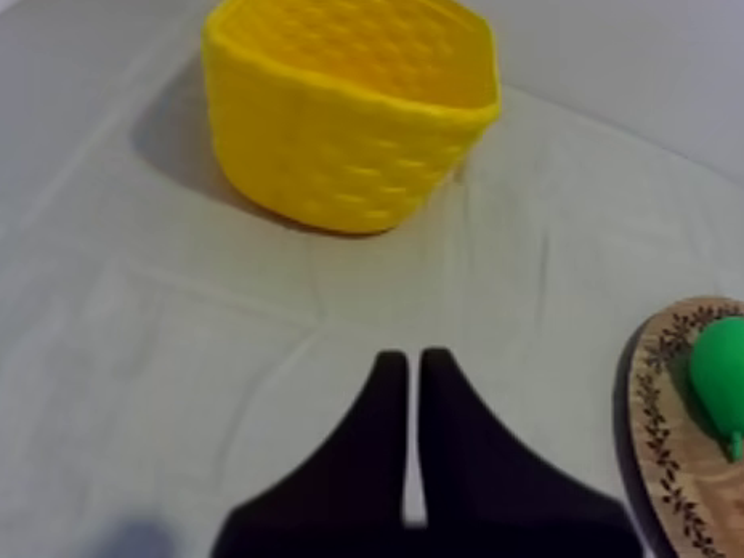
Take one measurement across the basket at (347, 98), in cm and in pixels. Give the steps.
True span ≈ 18.0 cm
Edges: (200, 50), (476, 142)
Span in pixels = √((476 − 200)² + (142 − 50)²) = 291 px
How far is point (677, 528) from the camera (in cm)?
31.6
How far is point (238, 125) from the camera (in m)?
0.372
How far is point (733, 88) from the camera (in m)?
0.641
